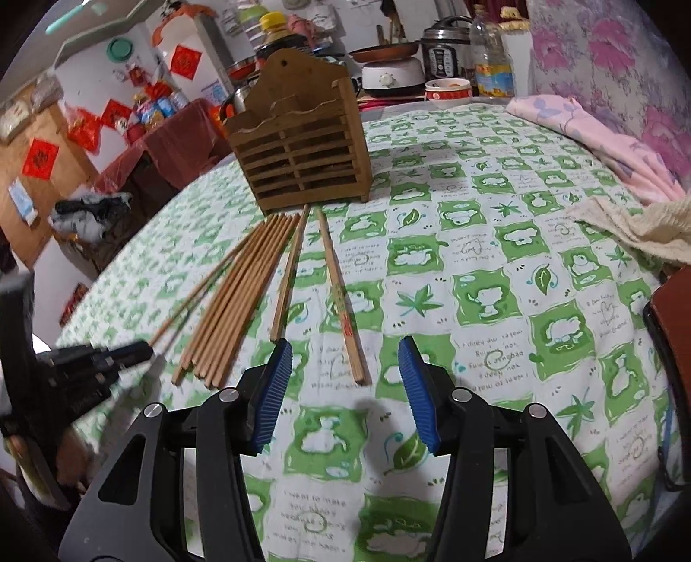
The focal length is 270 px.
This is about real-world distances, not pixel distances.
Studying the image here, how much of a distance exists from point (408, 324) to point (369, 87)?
0.886 meters

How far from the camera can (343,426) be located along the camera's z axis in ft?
0.419

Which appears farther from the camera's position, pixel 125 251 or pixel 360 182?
pixel 125 251

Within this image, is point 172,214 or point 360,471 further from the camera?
point 172,214

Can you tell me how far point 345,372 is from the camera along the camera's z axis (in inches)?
5.98

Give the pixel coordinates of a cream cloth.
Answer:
(639, 225)

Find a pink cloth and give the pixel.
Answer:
(605, 143)

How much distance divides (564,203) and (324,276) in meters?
0.251

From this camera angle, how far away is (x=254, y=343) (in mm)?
185

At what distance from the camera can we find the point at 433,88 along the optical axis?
0.491m

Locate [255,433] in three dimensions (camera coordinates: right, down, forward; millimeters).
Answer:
(-25, 43, 61)

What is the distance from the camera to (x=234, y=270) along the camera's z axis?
0.253m

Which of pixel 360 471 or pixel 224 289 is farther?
pixel 224 289

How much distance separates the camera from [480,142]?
33.1 cm

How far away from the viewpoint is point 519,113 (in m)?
0.372

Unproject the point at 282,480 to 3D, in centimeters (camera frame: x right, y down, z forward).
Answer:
(-3.5, 11.0, 11.0)

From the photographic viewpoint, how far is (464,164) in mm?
289

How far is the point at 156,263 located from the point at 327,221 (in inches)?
11.28

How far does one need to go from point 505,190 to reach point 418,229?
0.377ft
